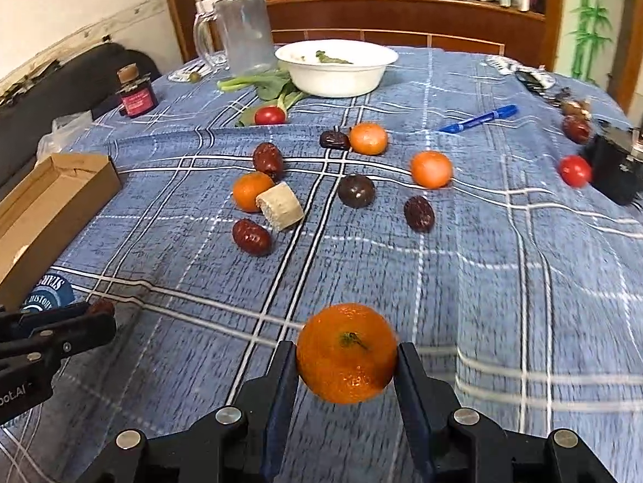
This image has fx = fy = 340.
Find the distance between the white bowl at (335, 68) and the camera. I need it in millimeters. 332 millimeters.
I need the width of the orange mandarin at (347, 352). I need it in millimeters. 34 millimeters.
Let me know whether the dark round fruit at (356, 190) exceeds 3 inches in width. No.
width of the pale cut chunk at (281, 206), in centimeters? 2.6 centimeters.
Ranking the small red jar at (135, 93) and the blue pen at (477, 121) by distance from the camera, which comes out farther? The small red jar.
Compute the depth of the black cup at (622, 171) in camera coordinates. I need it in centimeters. 21.1 centimeters.
